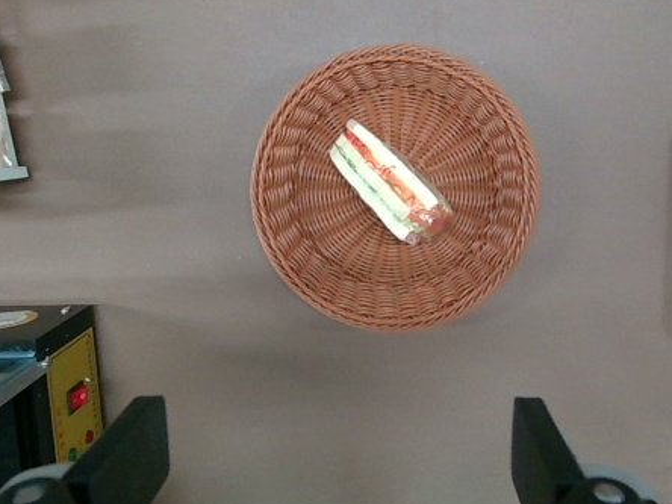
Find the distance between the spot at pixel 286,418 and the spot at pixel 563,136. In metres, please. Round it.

about 0.43 metres

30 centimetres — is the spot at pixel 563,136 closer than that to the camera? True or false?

false

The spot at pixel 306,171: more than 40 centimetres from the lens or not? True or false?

true

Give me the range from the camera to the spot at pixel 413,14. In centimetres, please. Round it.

about 58 centimetres

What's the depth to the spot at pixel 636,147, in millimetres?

about 588 millimetres

